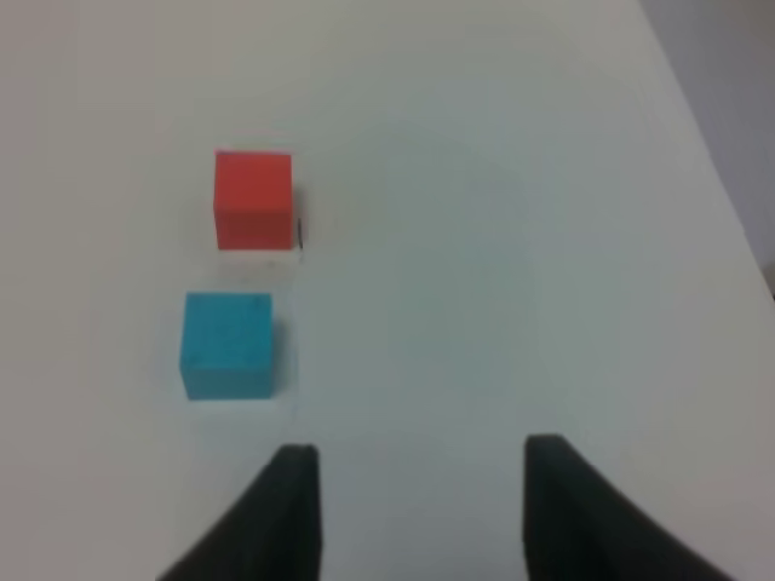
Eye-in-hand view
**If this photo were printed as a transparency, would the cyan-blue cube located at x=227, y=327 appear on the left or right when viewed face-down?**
right

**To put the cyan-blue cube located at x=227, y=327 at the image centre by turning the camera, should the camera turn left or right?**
left

